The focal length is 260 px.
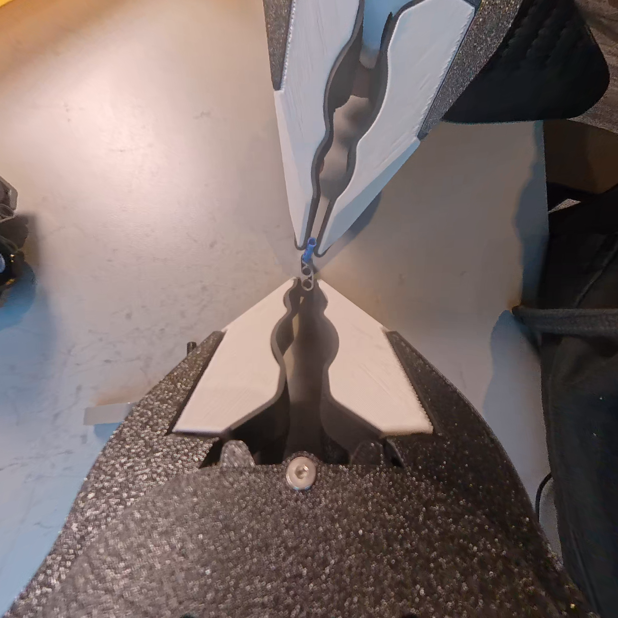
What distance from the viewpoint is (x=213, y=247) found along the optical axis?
155 mm

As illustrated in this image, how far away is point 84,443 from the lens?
0.405 feet

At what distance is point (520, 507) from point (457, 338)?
0.12 metres

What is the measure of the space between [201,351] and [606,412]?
16.8cm

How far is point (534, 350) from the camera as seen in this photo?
6.39 inches

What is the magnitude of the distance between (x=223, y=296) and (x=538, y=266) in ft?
0.69

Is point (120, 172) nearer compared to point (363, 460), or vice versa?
point (363, 460)

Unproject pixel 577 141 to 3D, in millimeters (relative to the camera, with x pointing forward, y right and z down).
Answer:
(299, 309, -193)

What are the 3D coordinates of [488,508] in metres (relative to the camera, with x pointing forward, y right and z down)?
(0.051, 0.035, 0.039)

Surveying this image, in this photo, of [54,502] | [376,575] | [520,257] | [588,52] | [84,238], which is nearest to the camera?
[376,575]

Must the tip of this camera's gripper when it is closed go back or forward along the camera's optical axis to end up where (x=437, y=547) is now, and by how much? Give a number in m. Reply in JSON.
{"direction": "back", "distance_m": 0.110}

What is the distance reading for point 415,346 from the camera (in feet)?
0.51

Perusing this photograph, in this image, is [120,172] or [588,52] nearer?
[120,172]

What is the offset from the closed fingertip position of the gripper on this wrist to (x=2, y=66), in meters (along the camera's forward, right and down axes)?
(0.014, -0.196, -0.141)

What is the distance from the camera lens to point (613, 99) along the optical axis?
1.34 metres

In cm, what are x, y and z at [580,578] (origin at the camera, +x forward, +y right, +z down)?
(11.8, 12.3, 12.2)

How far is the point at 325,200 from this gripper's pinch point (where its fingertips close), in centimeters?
6.2

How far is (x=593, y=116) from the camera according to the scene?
1.29 meters

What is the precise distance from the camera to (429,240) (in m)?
0.17

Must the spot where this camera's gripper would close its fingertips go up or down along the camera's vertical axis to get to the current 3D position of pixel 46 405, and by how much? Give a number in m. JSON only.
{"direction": "down", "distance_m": 0.061}

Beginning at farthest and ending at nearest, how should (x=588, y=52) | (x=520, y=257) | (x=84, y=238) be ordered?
(x=588, y=52), (x=520, y=257), (x=84, y=238)

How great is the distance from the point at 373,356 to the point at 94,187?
18.7cm

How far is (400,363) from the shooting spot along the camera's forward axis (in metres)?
0.08

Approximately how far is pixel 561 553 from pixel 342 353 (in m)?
0.17

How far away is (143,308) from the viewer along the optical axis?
142 millimetres

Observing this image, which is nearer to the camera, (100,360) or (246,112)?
(100,360)

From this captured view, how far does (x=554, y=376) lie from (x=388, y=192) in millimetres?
140
